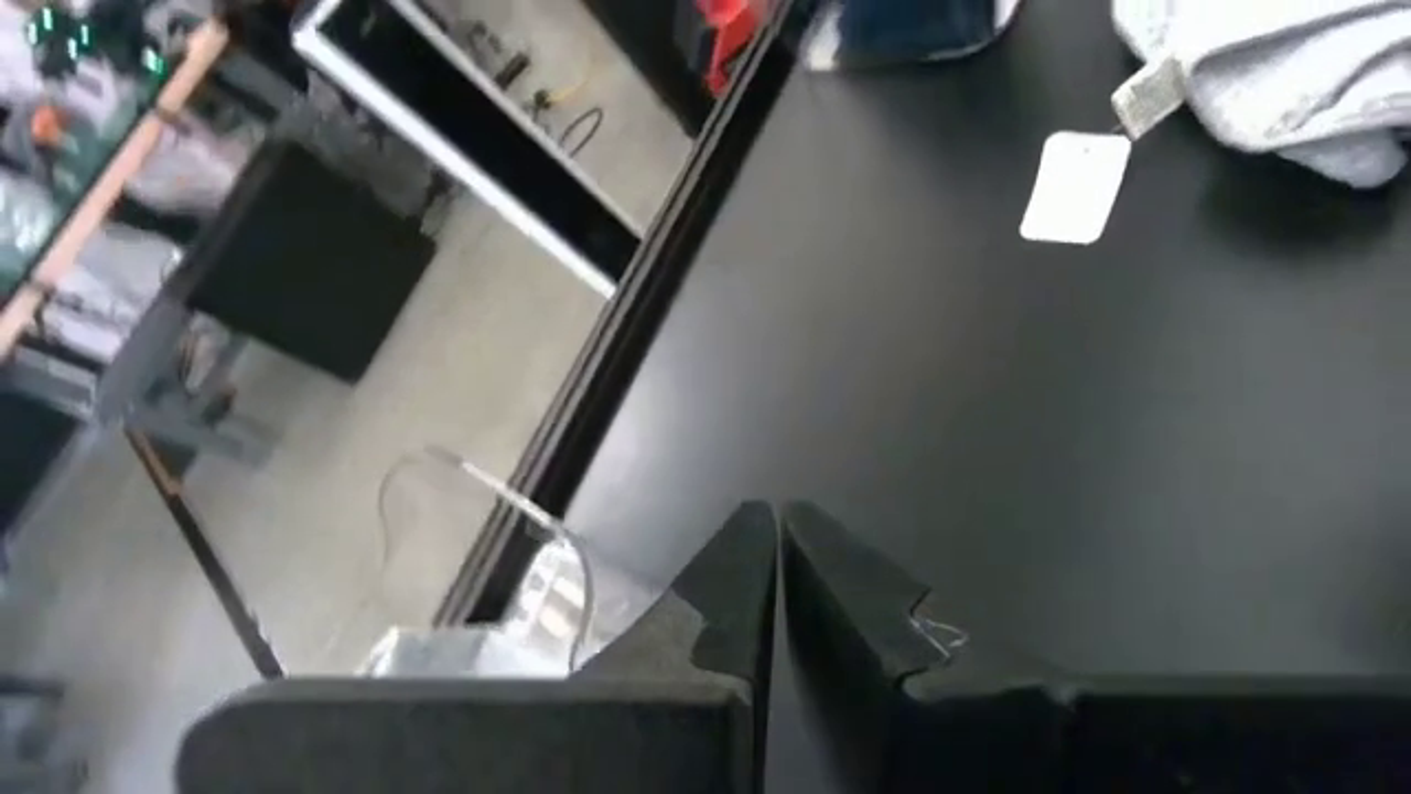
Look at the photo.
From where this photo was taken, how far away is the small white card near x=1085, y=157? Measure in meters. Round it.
Roughly 0.33 meters.

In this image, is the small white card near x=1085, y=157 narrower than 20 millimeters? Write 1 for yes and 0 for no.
0

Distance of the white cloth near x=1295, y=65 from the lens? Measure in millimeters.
About 249 millimeters.

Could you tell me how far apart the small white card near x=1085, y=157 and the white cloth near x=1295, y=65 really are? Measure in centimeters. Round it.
9 centimeters or so.

